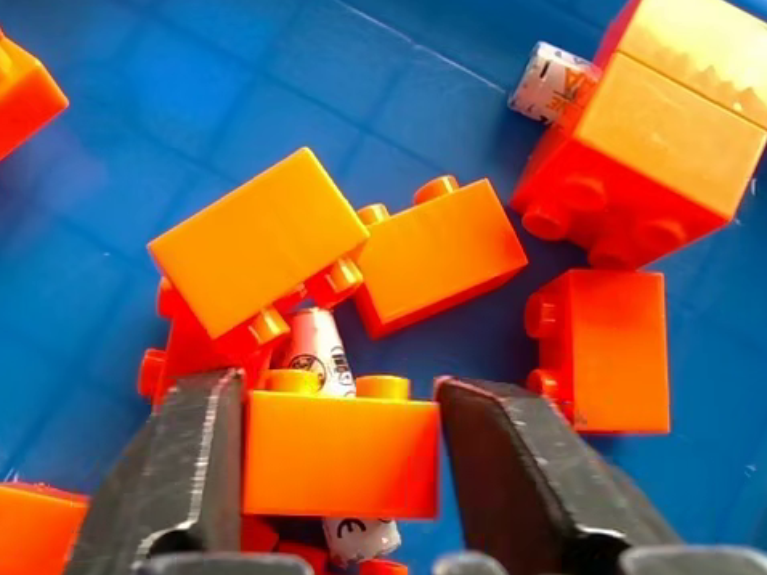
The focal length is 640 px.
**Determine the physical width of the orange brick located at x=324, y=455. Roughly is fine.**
18 mm

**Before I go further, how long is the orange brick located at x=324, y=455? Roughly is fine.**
29 mm

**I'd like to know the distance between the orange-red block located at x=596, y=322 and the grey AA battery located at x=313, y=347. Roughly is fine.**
54 mm

